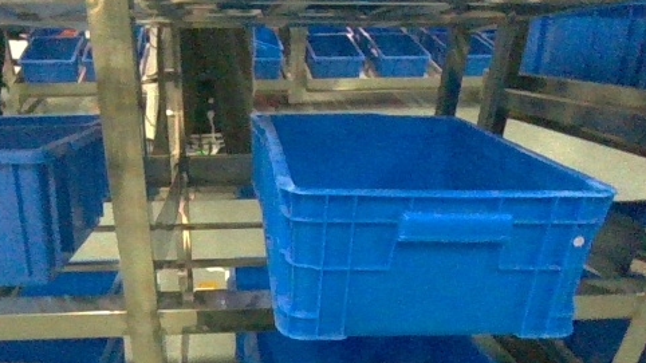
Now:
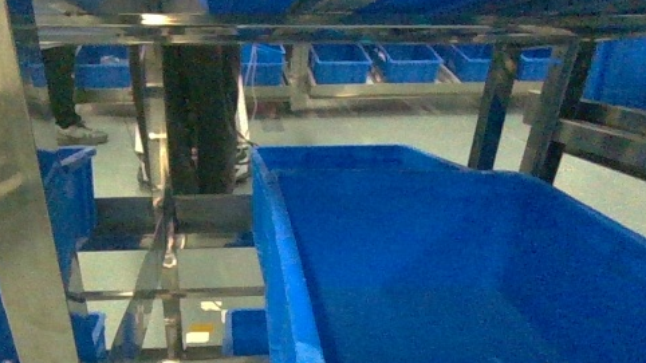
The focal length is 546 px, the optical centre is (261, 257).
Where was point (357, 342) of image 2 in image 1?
hidden
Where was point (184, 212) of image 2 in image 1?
[195, 169]
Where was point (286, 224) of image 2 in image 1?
[275, 137]
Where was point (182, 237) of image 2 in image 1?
[193, 191]
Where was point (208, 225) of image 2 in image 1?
[215, 181]
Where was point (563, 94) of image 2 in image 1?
[505, 68]
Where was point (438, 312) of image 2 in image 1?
hidden
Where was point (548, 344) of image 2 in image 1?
hidden
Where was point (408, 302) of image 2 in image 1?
hidden
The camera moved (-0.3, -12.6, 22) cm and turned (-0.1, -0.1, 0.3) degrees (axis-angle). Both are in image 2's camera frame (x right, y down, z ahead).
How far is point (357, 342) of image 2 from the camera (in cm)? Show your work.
In image 1: hidden, so can't triangulate
Estimated depth ≈ 61.7 cm
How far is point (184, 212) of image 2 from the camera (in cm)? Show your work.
In image 1: (195, 169)
Lens distortion: small
Corrected for the turn = (195, 169) rotated by (0.1, 0.1, -0.3) degrees = (195, 168)
Shift in y = 168 - 212 = -44 px
Pixels from centre = 168 - 257 = -89 px
Depth = (focal length × move down - pixels from centre × move ahead) / shift = (546 × (-12.6) - (-89) × 22) / (-44) = (-6879.6 - (-1958)) / (-44) = -4921.6 / (-44) = 111.9 cm
